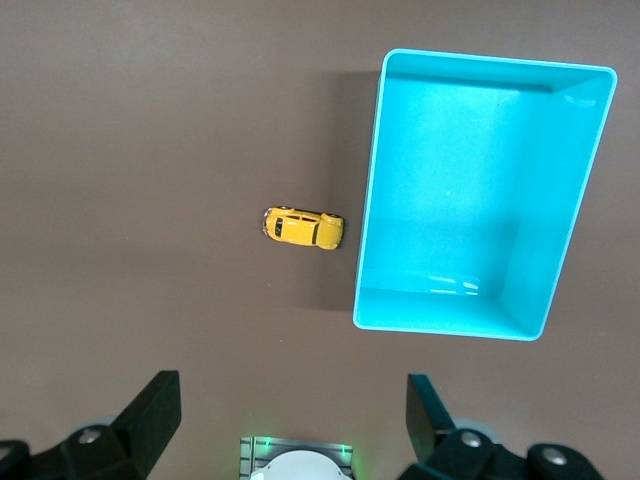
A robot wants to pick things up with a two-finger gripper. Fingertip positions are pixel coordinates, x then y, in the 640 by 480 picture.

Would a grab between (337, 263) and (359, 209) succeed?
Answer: No

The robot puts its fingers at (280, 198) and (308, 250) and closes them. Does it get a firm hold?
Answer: Yes

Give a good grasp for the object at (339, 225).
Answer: [[302, 246], [308, 204]]

